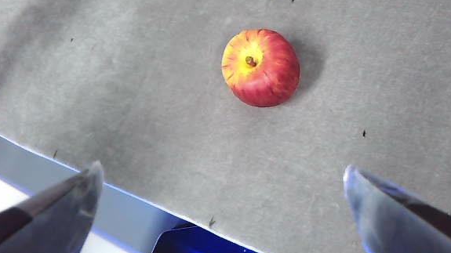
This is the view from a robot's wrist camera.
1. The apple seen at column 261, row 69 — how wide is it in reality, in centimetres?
A grasp on the apple seen at column 261, row 69 requires a jaw opening of about 6.9 cm.
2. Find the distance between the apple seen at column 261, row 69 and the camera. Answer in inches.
The distance between the lens and the apple seen at column 261, row 69 is 11.9 in.
